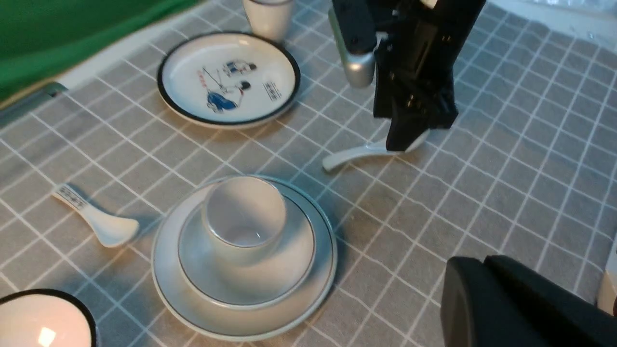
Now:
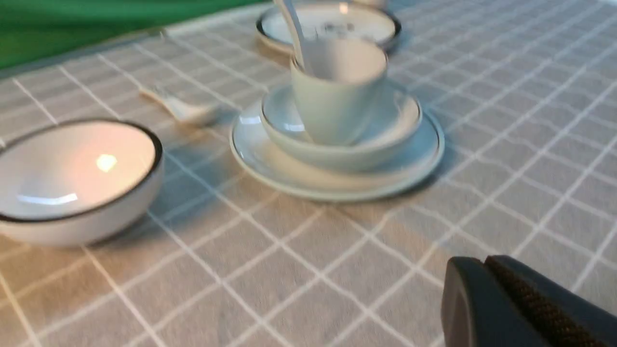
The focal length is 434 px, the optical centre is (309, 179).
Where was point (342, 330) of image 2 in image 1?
out of view
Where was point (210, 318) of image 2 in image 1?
out of view
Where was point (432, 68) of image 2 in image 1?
[332, 130]
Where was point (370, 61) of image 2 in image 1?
[274, 211]
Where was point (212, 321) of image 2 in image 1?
out of view
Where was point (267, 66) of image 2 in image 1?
[177, 139]
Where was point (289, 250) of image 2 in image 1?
out of view
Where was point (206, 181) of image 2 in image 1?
[137, 318]
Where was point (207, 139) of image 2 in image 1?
[131, 258]
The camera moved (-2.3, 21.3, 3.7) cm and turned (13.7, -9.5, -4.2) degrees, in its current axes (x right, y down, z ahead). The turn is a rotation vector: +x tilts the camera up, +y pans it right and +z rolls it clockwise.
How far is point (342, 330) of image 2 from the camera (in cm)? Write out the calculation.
Match in image 1: out of view, so can't triangulate
Depth ≈ 24.7 cm
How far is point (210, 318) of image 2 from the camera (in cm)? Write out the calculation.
Match in image 1: out of view, so can't triangulate
Depth ≈ 25.3 cm
